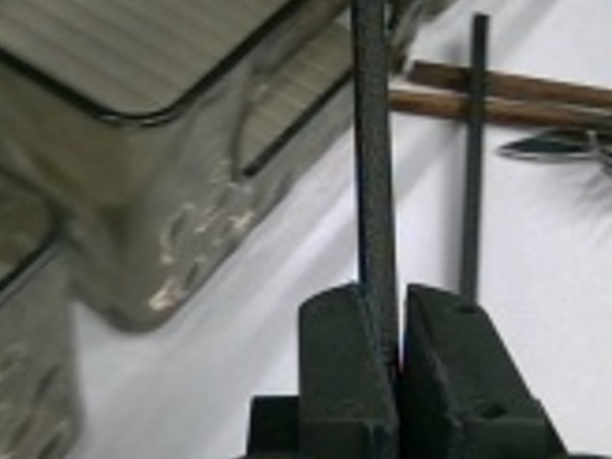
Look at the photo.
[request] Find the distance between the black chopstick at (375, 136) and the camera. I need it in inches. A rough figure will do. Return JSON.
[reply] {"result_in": 4}
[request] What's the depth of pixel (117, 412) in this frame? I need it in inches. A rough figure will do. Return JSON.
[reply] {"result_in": 8}
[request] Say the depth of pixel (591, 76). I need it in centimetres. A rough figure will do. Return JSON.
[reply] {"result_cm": 31}
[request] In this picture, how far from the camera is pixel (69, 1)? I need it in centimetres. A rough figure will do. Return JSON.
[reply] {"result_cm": 29}
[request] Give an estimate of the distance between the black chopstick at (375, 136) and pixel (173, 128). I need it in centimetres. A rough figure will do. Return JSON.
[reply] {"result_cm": 6}
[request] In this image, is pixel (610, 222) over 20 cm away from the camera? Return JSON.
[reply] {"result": true}
